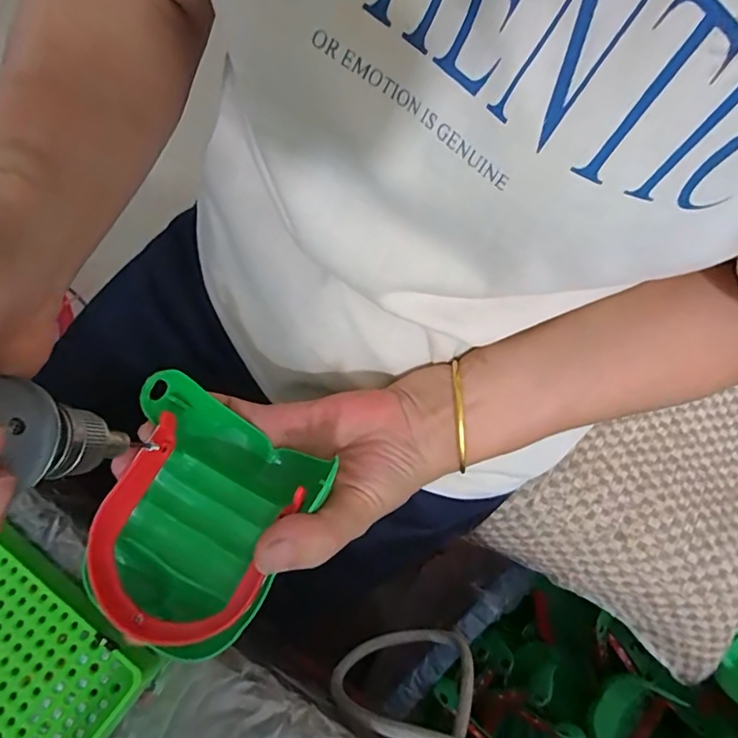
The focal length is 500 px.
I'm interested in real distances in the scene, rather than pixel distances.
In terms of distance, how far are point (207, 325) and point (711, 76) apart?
0.331m

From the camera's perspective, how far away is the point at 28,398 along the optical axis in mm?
138

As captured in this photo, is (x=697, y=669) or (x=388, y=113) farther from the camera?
(x=697, y=669)

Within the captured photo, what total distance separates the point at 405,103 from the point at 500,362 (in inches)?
5.80

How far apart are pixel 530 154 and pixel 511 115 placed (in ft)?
0.043

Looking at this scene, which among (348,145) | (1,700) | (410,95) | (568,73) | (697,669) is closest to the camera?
(568,73)

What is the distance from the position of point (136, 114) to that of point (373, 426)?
179mm

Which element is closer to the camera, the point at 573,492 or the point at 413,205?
the point at 413,205

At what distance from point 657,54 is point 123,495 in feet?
0.791

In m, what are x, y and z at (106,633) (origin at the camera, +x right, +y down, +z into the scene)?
(-0.112, 0.113, 0.213)

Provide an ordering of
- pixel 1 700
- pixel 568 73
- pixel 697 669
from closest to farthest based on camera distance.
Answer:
pixel 568 73 → pixel 1 700 → pixel 697 669

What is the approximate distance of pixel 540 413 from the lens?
0.270 meters

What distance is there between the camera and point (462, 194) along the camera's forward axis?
0.595 ft

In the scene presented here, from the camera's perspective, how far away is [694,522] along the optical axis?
0.419 metres

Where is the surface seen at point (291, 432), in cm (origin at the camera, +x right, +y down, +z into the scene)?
(-4.0, 3.3, 25.8)

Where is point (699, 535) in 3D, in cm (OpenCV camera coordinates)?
(27.9, 14.0, 41.4)

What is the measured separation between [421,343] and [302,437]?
0.085m

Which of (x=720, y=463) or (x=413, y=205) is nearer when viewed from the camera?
(x=413, y=205)

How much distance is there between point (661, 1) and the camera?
5.03 inches

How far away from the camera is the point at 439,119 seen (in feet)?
0.562

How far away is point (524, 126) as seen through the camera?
15.5 cm

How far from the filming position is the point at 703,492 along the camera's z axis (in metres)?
0.436

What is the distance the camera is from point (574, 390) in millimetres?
264
